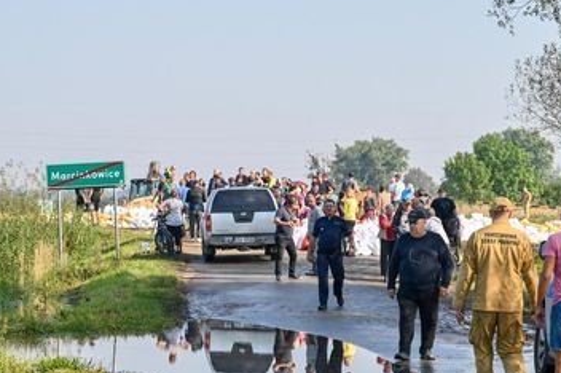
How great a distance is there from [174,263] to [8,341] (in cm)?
1514

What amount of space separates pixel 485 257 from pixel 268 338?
7.23 metres

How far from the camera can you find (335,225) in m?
22.7

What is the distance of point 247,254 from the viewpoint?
38.7m

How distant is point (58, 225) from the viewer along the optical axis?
30.3 meters

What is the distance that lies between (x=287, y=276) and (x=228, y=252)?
366 inches

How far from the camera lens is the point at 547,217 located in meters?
72.9

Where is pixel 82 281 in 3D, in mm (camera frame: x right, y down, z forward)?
(-3823, 1829, 29158)

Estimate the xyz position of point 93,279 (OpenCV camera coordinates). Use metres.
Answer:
(-3.56, 1.78, 28.78)

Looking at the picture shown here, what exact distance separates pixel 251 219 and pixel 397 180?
6.19 m

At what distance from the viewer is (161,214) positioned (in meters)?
35.7

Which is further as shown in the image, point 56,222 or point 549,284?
point 56,222

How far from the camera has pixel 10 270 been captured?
2743 centimetres

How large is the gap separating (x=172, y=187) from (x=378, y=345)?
27459 mm

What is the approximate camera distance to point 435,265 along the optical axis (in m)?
15.9

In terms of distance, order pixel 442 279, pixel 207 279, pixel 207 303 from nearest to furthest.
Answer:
pixel 442 279
pixel 207 303
pixel 207 279

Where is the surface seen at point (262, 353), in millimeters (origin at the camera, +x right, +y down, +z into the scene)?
(-220, 1995, 18038)

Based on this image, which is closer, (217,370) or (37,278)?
(217,370)

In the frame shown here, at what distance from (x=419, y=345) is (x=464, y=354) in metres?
0.82

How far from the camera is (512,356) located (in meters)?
13.0

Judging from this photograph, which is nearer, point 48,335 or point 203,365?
point 203,365

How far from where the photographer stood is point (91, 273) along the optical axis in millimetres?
30350

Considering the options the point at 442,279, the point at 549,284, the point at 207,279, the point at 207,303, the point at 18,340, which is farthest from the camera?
the point at 207,279
